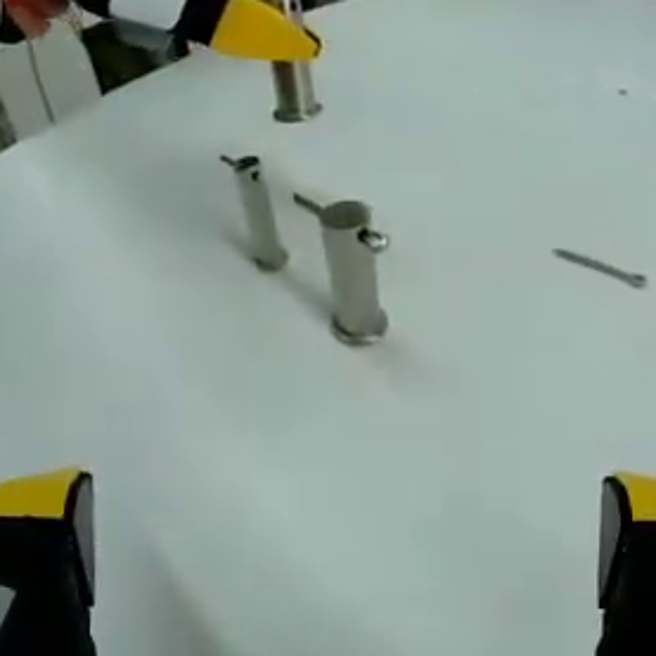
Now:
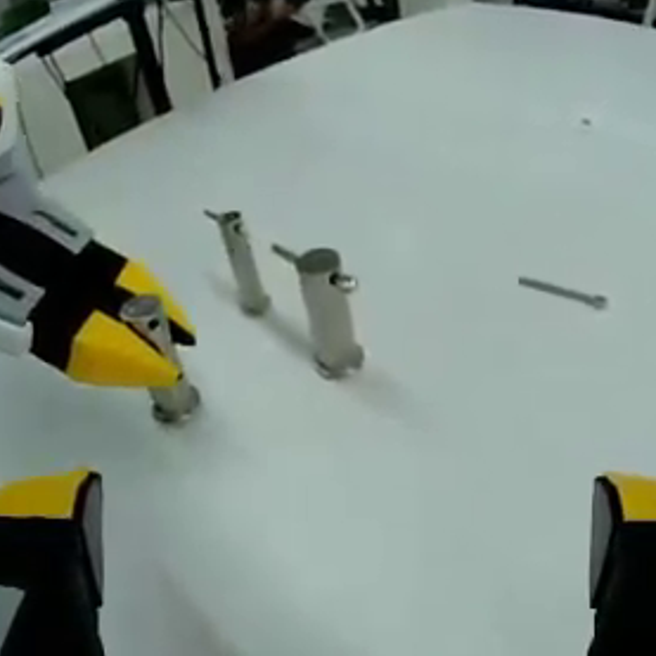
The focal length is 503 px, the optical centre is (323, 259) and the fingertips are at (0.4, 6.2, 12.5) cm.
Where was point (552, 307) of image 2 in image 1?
[584, 282]
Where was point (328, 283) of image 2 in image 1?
[355, 239]
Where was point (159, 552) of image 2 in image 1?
[155, 528]
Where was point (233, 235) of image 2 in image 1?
[250, 182]
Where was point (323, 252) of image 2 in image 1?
[351, 205]
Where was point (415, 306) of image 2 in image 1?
[443, 270]
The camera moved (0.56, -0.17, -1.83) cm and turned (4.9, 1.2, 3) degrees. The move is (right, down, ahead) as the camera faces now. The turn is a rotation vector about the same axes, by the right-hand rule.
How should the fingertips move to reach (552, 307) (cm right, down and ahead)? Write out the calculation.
Match in image 1: (584, 282)
Lens distortion: too large to triangulate
Depth by eye ≈ 25.3 cm
Right of the camera ≈ 12.4 cm
Down from the camera ≈ 2.6 cm
Offset = (right, down, depth) − fingertips = (12.4, 2.6, 25.3) − (0.4, 6.2, 12.5) = (12.0, -3.6, 12.8) cm
Is that point where the fingertips would close? no
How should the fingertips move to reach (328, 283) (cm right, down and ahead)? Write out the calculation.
Match in image 1: (355, 239)
Lens distortion: small
With the camera's turn undone = (355, 239) rotated by (-4.9, -1.2, -3) degrees = (344, 281)
Shift in x = 344 − 328 = 16 px
Pixels from centre = 344 − 323 = 21 px
Depth = (focal length × move right − pixels from centre × move ahead) ÷ shift = (503 × 0.56 − 21 × (-1.83)) ÷ 16 = (281.68 − (-38.43)) ÷ 16 = 320.11 ÷ 16 = 20.0 cm
Right of the camera = (x − centre x) × depth ÷ focal length = (328 − 323) × 20.0 ÷ 503 = 0.2 cm
Down from the camera = (y − centre y) × depth ÷ focal length = (283 − 259) × 20.0 ÷ 503 = 1.0 cm
Offset = (right, down, depth) − fingertips = (0.2, 1.0, 20.0) − (0.4, 6.2, 12.5) = (-0.2, -5.2, 7.5) cm
Is that point where the fingertips would close? no
